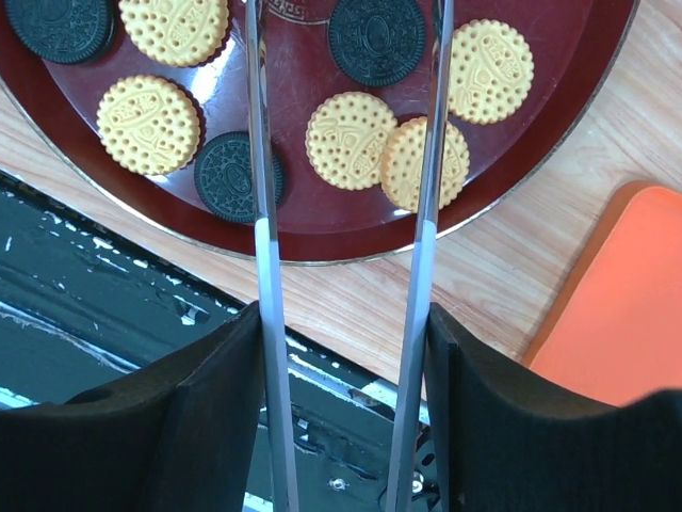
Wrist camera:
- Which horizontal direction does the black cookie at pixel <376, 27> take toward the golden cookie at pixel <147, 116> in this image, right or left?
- Left
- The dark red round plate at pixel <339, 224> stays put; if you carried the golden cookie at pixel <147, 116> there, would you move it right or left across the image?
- Right
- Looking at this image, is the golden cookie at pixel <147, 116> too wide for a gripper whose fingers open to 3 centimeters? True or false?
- True
